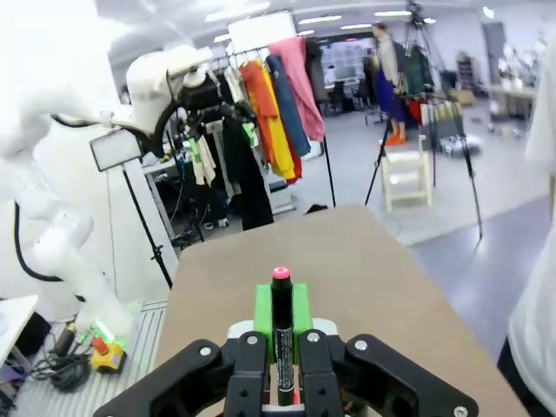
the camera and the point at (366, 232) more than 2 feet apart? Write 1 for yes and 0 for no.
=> 1
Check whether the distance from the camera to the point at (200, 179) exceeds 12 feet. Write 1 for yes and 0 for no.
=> 0
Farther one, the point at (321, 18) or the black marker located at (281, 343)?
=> the point at (321, 18)
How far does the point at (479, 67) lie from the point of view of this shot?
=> around 17.8 feet
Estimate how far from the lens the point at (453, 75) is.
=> around 18.8 feet
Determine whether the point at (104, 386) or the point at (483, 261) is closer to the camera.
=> the point at (104, 386)
